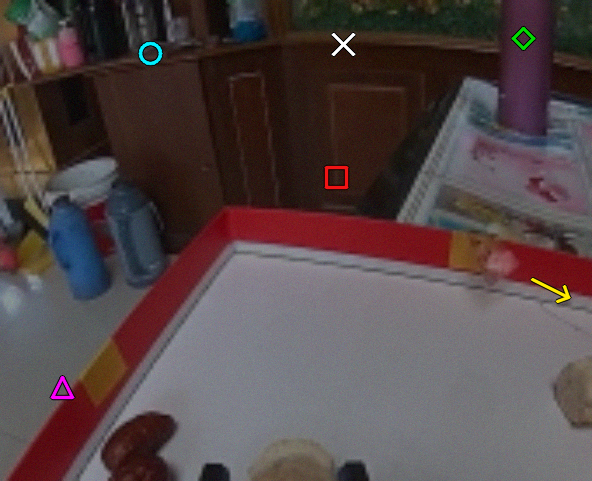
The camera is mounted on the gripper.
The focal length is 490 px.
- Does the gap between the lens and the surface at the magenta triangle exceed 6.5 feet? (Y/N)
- N
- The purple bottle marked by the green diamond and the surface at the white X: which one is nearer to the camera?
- The purple bottle marked by the green diamond
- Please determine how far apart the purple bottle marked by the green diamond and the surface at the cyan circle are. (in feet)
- 4.0 feet
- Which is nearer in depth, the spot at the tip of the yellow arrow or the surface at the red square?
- The spot at the tip of the yellow arrow
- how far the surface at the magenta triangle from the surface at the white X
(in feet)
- 4.1 feet
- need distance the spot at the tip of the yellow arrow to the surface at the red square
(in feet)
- 4.5 feet
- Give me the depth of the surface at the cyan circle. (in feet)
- 4.6 feet
